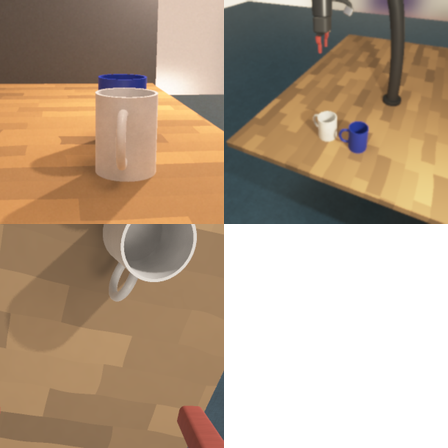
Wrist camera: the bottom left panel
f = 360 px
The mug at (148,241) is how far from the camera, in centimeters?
44.2
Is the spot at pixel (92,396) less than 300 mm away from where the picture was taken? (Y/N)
N
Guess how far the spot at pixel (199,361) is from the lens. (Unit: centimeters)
52.6
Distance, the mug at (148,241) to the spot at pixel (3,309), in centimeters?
19.4
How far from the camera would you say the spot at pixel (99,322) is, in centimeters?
47.3
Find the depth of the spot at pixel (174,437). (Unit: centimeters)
57.3
